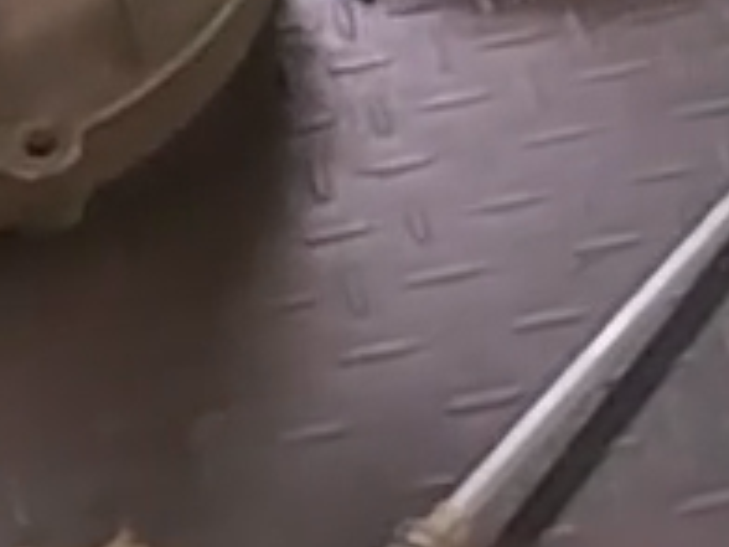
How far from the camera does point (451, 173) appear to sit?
2.289 ft

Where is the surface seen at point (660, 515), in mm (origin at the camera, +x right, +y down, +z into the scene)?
(84, 69, 596)

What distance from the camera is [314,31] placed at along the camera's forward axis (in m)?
0.755

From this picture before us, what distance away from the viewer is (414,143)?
710mm

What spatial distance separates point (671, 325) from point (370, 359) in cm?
9.3

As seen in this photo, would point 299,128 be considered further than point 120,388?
Yes

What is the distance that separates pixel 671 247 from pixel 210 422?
0.517ft

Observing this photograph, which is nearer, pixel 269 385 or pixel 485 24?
pixel 269 385

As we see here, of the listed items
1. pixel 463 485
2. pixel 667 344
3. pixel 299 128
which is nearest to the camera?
pixel 463 485

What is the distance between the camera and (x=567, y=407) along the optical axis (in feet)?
2.024

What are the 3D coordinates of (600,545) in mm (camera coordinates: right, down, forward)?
(67, 77, 589)

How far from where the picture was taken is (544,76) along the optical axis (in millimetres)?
734

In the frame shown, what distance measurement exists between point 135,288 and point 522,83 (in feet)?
0.530

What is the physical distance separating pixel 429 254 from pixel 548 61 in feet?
0.353

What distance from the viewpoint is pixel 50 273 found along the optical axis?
0.666 m

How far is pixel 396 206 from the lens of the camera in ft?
2.250

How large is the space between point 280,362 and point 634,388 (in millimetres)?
107

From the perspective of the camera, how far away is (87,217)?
26.89 inches

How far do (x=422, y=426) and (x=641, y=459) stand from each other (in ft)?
0.214

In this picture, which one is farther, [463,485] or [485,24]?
[485,24]

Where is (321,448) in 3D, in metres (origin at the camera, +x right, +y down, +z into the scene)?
(-0.013, 0.052, 0.617)

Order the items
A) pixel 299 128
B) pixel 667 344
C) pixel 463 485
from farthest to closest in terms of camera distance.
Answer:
pixel 299 128 > pixel 667 344 > pixel 463 485

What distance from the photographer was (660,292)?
0.647 metres
